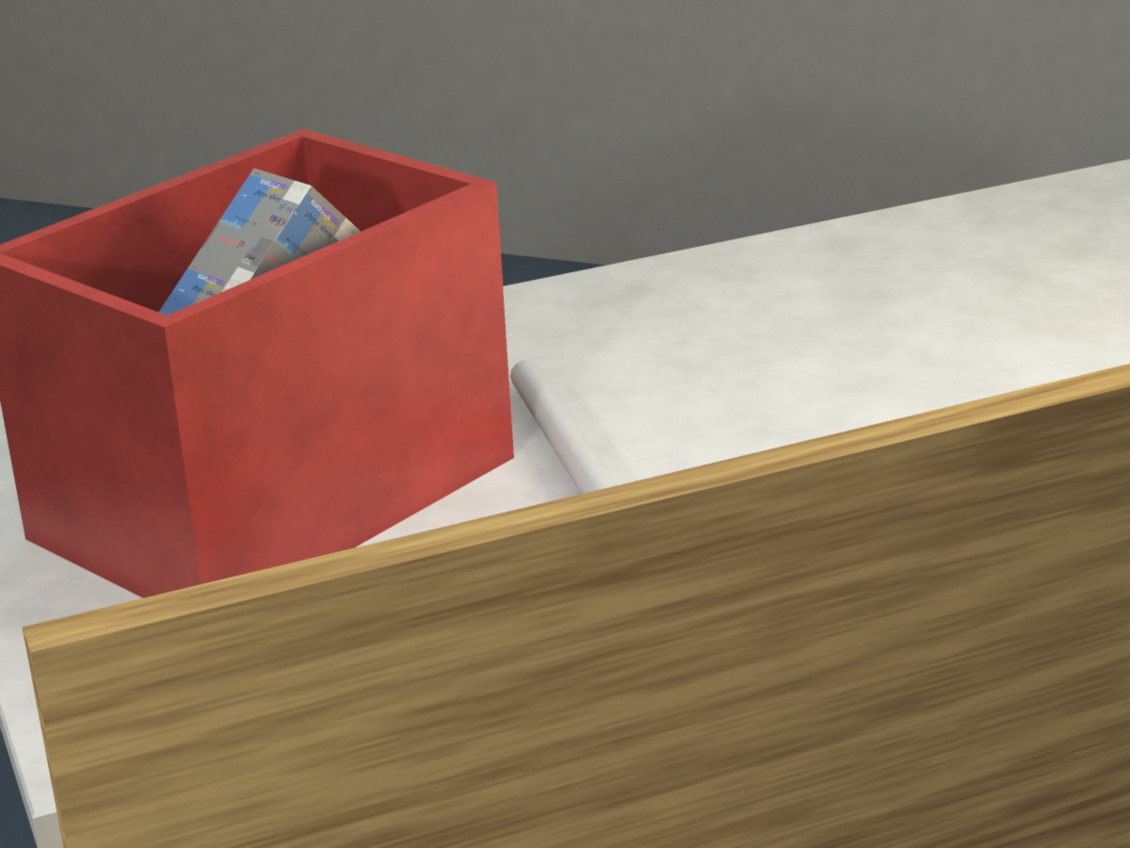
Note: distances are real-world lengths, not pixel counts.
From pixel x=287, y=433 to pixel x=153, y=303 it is nineteen centimetres.
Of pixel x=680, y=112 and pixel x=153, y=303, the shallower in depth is pixel x=153, y=303.
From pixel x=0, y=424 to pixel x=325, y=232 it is forty centimetres.
